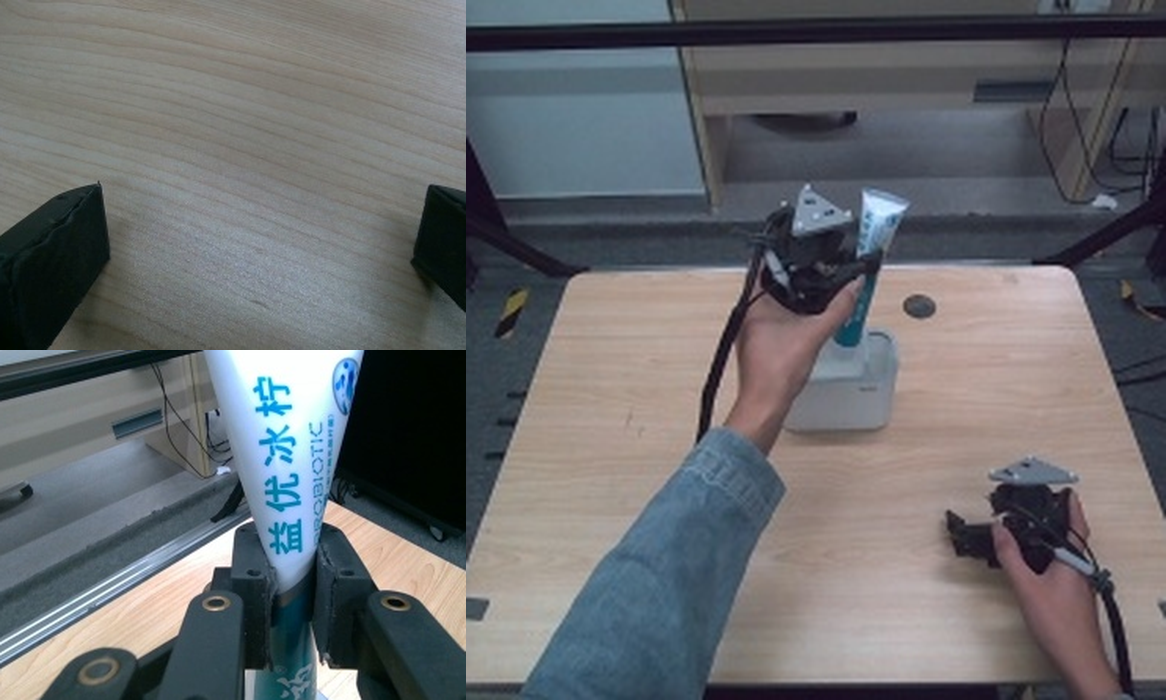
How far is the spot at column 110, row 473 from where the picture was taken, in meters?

1.82m

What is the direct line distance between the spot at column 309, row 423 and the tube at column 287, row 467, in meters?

0.01m

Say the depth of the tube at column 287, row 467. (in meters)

0.08m

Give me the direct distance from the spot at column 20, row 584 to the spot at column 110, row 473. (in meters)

0.75m

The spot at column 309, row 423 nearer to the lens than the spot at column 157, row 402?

yes

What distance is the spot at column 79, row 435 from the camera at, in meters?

1.26m

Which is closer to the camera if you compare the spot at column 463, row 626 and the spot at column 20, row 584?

the spot at column 463, row 626

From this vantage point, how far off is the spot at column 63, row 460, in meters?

1.27m

